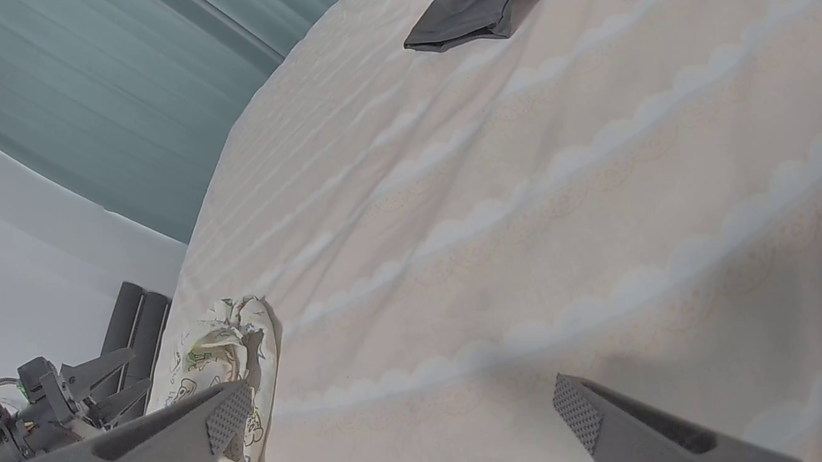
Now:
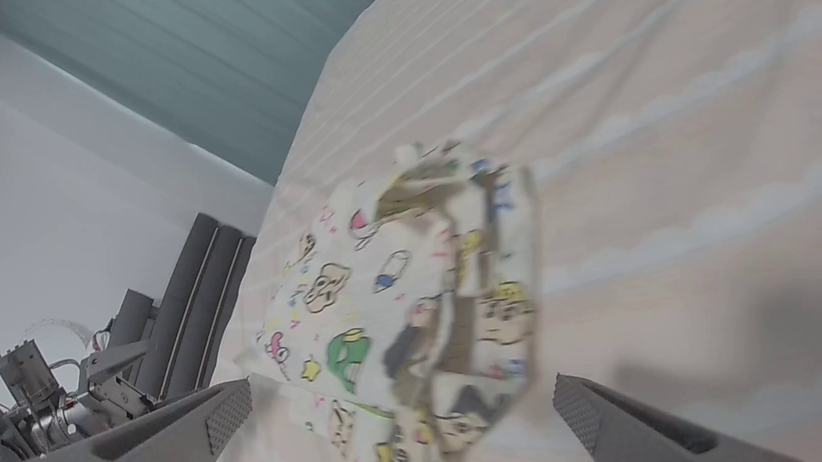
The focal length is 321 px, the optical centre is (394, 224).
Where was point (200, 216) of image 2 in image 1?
[125, 285]
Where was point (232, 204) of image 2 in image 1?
[156, 271]
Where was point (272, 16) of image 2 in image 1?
[178, 91]
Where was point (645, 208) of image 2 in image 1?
[312, 375]
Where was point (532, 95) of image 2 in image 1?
[294, 262]
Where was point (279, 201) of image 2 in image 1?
[179, 292]
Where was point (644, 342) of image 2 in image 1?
[299, 456]
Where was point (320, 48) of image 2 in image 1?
[225, 119]
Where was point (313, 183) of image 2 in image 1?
[198, 286]
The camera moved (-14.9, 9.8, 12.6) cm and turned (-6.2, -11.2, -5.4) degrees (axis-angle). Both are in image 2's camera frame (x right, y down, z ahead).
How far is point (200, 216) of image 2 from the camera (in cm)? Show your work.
Match in image 1: (125, 285)
Lens distortion: too large to triangulate
Depth by eye ≈ 193.0 cm
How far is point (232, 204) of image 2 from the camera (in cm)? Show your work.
Match in image 1: (156, 271)
Lens distortion: too large to triangulate
Depth by eye ≈ 211.6 cm
